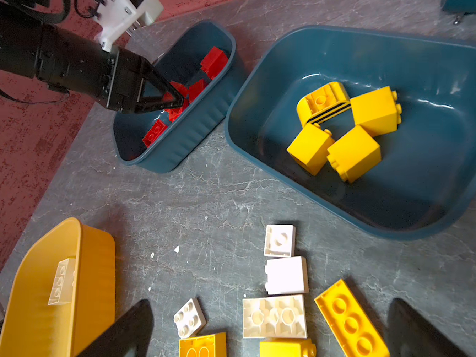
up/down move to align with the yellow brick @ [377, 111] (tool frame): 3.6 cm up
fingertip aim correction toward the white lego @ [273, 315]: 1.0 cm to the right, then 12.3 cm down
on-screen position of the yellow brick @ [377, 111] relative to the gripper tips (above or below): above
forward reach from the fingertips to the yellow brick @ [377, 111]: 17.6 cm
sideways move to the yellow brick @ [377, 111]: 11.4 cm to the right
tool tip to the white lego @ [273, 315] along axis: 8.6 cm
